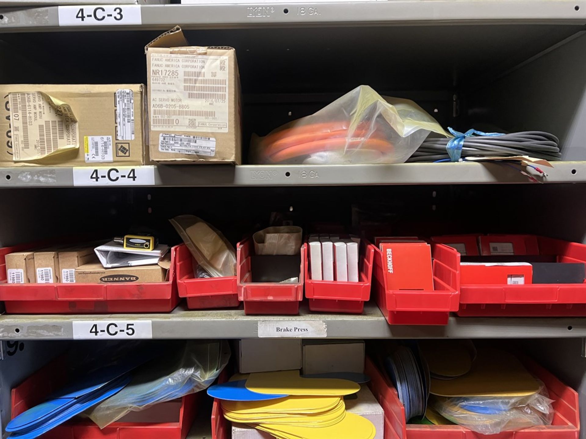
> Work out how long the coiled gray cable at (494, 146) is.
around 21.9 centimetres
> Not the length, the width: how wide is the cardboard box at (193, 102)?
around 13.1 centimetres
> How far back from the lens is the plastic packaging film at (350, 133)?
around 60.7 centimetres
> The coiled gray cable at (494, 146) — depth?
around 60.5 centimetres
